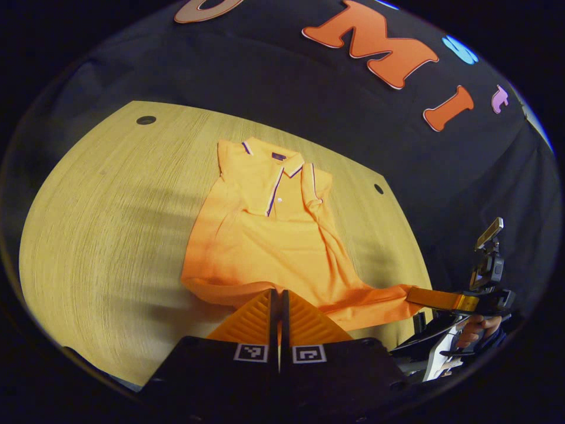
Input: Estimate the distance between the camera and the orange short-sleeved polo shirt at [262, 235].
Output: Roughly 303 mm.
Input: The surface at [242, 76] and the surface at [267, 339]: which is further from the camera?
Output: The surface at [242, 76].
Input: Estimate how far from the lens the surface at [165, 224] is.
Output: Roughly 236 mm.
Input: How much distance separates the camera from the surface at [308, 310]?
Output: Roughly 110 mm.
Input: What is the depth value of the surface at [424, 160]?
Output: Roughly 679 mm.
